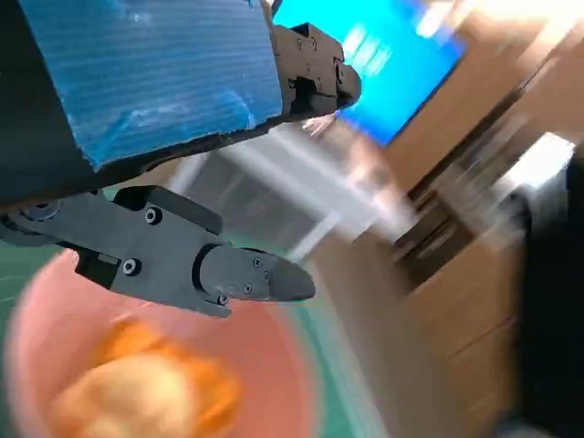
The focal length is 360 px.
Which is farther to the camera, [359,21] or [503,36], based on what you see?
[503,36]

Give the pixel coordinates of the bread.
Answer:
[137,384]

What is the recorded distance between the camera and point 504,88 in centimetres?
327.8

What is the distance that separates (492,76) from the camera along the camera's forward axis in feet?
10.58

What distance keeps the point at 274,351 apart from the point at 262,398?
37 millimetres

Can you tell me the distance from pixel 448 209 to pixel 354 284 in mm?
1341

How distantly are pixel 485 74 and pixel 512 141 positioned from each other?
0.68 meters

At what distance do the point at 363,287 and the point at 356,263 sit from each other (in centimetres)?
27.8

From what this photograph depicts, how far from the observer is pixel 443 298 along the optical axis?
279.0cm

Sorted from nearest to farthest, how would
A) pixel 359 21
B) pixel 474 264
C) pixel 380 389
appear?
1. pixel 359 21
2. pixel 380 389
3. pixel 474 264

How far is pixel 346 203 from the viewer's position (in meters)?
1.13

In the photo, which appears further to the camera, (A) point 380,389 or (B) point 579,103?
(B) point 579,103

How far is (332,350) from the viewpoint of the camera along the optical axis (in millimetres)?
491

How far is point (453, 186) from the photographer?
3.30 metres

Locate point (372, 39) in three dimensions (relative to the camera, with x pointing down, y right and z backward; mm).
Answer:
(-528, 238, -1032)

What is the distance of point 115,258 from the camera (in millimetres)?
78

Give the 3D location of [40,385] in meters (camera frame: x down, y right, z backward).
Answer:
(0.084, -0.128, -0.181)

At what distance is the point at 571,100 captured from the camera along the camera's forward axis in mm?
2876

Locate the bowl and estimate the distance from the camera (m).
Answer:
[274,364], 0.292 m
